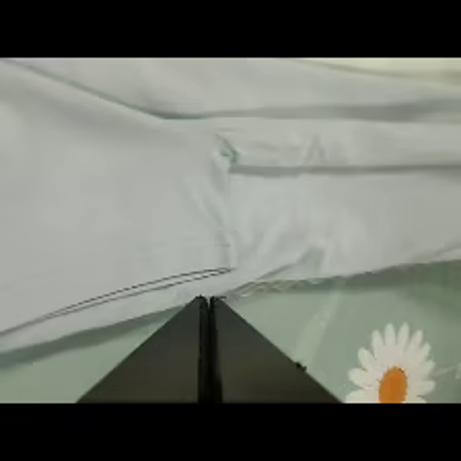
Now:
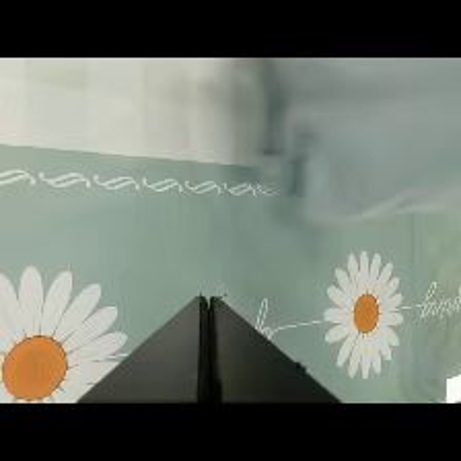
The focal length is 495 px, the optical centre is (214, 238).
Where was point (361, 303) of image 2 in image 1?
[387, 380]
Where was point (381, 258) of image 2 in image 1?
[410, 327]
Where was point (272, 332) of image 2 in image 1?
hidden
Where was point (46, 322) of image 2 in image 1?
out of view
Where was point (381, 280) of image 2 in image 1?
[410, 350]
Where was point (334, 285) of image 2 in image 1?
[356, 366]
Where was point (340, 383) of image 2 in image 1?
out of view
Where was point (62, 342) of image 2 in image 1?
out of view
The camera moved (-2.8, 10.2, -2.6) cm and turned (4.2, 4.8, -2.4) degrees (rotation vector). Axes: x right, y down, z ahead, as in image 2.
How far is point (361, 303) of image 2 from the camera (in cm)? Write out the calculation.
Match in image 1: (387, 380)
Lens distortion: small
With the camera's turn undone = (387, 380) rotated by (-4.2, -4.8, 2.4) degrees = (338, 422)
Disparity in y = 422 - 303 = 119 px
Pixels from centre = 422 - 238 = 184 px
Depth = (focal length × move down - pixels from centre × move ahead) / disparity = (495 × 10.2 - 184 × (-2.6)) / 119 = (5049 - (-478.4)) / 119 = 5527.4 / 119 = 46.4 cm
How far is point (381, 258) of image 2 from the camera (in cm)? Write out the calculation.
Match in image 1: (410, 327)
Lens distortion: small
With the camera's turn undone = (410, 327) rotated by (-4.2, -4.8, 2.4) degrees = (362, 369)
Disparity in y = 369 - 258 = 111 px
Pixels from centre = 369 - 238 = 131 px
Depth = (focal length × move down - pixels from centre × move ahead) / disparity = (495 × 10.2 - 131 × (-2.6)) / 111 = (5049 - (-340.6)) / 111 = 5389.6 / 111 = 48.6 cm
